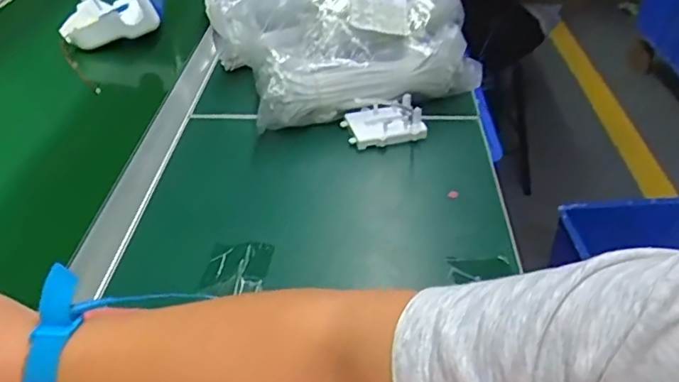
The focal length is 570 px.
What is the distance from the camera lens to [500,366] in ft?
0.82

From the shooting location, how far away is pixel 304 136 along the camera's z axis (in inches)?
25.54

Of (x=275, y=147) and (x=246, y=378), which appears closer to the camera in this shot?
(x=246, y=378)

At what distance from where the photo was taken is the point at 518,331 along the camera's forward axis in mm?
250

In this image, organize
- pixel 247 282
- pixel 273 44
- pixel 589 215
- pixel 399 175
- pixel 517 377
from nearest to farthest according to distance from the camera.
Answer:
pixel 517 377 < pixel 247 282 < pixel 399 175 < pixel 273 44 < pixel 589 215

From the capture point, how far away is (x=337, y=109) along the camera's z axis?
2.158ft

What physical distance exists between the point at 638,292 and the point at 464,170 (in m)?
0.36

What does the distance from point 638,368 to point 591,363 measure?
1.8 centimetres

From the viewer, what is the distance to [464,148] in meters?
0.61

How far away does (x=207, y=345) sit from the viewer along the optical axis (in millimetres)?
337

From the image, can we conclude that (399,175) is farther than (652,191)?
No

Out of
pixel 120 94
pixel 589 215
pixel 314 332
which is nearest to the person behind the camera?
pixel 314 332

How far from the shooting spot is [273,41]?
729 millimetres

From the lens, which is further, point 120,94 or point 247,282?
point 120,94

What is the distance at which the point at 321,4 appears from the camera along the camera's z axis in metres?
0.70

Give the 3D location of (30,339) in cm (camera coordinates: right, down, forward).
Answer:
(-19.0, 9.1, 34.9)

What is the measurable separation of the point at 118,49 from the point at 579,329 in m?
0.83

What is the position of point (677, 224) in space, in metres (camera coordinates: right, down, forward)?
(0.679, 0.068, 1.139)

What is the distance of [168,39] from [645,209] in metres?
0.94

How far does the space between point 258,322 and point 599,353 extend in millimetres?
185

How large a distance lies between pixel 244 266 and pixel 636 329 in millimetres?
347

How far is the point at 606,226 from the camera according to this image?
1.14m

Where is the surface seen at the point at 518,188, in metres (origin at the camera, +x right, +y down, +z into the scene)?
(0.484, -0.007, 1.537)
